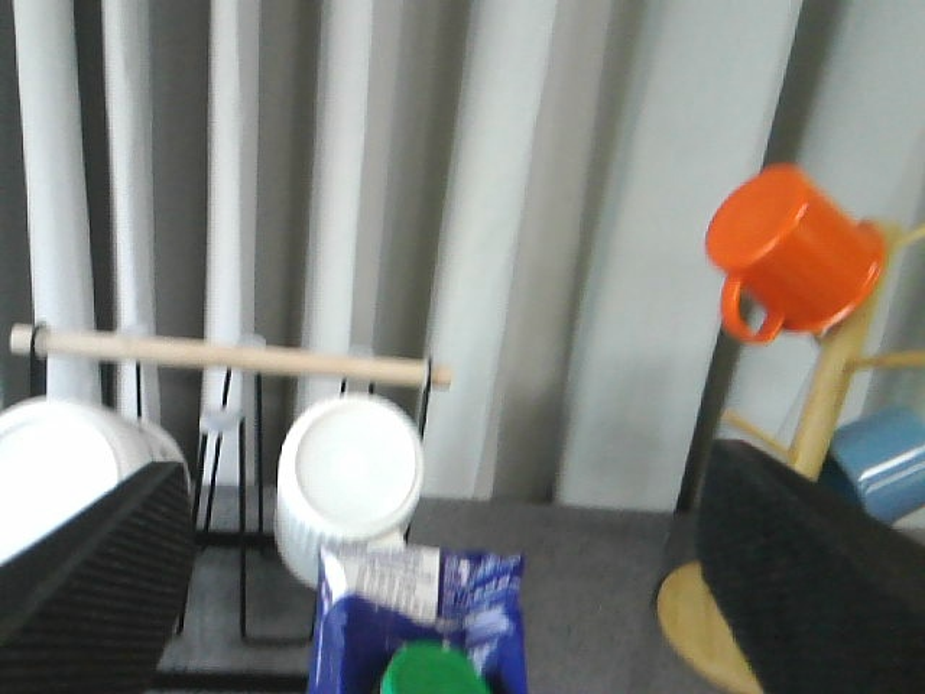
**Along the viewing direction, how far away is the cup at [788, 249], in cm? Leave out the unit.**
39.7

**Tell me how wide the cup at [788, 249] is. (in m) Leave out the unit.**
0.098

